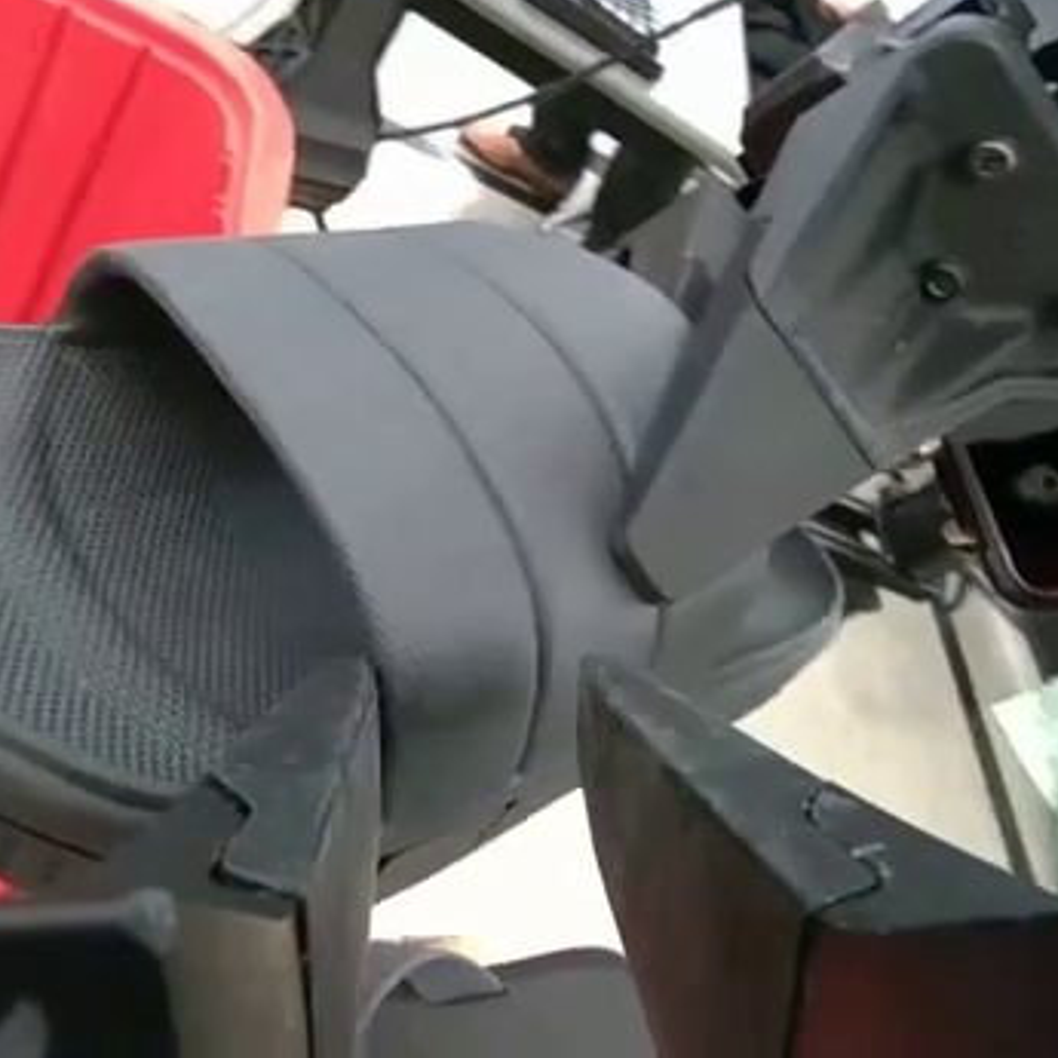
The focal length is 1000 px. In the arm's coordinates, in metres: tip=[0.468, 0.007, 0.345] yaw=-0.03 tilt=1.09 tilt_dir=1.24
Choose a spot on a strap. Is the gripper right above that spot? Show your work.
Strap: at (458, 737)
Going straight down, the gripper lands at: (469, 697)
Error right in the picture ≈ 0.001 m
Error up in the picture ≈ -0.003 m
Picture right, in the arm's axes = (cos(yaw), sin(yaw)) = (cos(-0.03), sin(-0.03)) = (1.000, -0.030)
Picture up, in the arm's axes = (-sin(yaw), cos(yaw)) = (0.030, 1.000)
Move = error right × picture right + error up × picture up = 0.001 × (1.000, -0.030) + (-0.003) × (0.030, 1.000) = (0.001, -0.003) m
New position = tip + move = (0.468, 0.007) + (0.001, -0.003) = (0.469, 0.004) m
Length of the move = √(0.001² + (-0.003)²) = 0.003 m
Lined up (within 0.02 m)? 0.003 < 0.02, so yes
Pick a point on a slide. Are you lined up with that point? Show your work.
Slide: at (44, 568)
Going straight down, the gripper lands at: (469, 697)
Error right in the picture ≈ -0.045 m
Error up in the picture ≈ 0.018 m
Picture right, in the arm's axes = (cos(yaw), sin(yaw)) = (cos(-0.03), sin(-0.03)) = (1.000, -0.030)
Picture up, in the arm's axes = (-sin(yaw), cos(yaw)) = (0.030, 1.000)
Move = error right × picture right + error up × picture up = -0.045 × (1.000, -0.030) + 0.018 × (0.030, 1.000) = (-0.044, 0.019) m
New position = tip + move = (0.468, 0.007) + (-0.044, 0.019) = (0.424, 0.026) m
Length of the move = √((-0.044)² + 0.019²) = 0.048 m
Lined up (within 0.02 m)? 0.048 ≥ 0.02, so no
